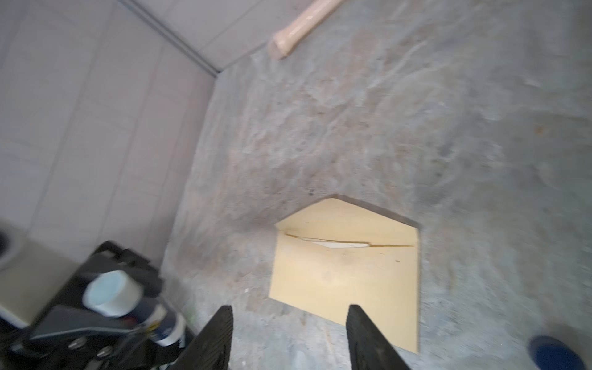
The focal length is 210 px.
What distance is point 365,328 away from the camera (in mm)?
73

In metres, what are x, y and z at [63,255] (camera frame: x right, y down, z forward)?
(-0.602, 0.141, 0.561)

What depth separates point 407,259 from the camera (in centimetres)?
24.6

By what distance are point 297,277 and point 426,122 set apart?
276 mm

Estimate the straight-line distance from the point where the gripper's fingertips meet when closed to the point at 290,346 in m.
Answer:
0.272

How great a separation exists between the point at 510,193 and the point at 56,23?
3.104ft

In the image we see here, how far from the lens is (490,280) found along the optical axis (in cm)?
20.0

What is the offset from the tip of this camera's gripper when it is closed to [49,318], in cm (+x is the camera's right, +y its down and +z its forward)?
(-16.6, 2.7, 5.1)

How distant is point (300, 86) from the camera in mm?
449

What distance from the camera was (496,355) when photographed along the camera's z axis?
0.611ft

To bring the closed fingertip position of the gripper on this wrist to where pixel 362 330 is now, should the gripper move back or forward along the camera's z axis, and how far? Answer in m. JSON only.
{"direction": "back", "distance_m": 0.021}

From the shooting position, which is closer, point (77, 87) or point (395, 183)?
point (395, 183)

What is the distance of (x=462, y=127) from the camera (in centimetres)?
24.3

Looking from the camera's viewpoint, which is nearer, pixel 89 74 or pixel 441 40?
pixel 441 40

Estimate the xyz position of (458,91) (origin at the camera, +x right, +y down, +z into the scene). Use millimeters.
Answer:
(213, -125, 255)

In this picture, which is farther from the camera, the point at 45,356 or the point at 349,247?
the point at 349,247

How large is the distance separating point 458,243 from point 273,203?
0.287m

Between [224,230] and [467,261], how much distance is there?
43.8cm

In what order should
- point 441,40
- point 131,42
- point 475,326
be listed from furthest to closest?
point 131,42 > point 441,40 > point 475,326

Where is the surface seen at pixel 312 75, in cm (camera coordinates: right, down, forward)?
(5.5, -24.2, 43.2)

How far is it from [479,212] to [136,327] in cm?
32.4

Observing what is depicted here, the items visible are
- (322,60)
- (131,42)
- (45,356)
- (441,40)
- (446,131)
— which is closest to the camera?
(45,356)

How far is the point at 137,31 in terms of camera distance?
24.90 inches

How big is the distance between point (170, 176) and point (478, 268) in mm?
807

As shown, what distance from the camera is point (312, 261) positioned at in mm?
324

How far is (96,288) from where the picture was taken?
0.455 feet

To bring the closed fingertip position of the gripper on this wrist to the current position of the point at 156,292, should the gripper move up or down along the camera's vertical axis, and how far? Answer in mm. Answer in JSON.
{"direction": "down", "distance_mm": 22}
